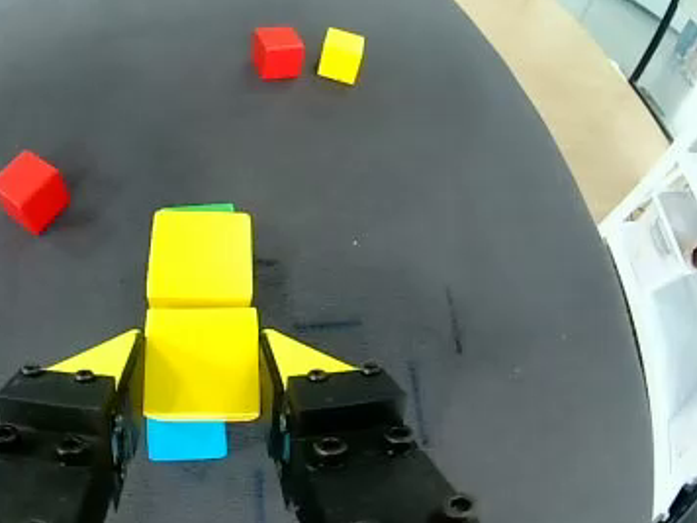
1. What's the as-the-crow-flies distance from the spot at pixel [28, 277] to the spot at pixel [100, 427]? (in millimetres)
roughly 164 mm
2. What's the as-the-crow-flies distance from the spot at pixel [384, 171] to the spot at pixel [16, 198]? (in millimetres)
roughly 223 mm
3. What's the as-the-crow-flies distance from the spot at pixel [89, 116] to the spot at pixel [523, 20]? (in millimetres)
roughly 3057 mm
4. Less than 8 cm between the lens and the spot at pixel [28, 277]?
no
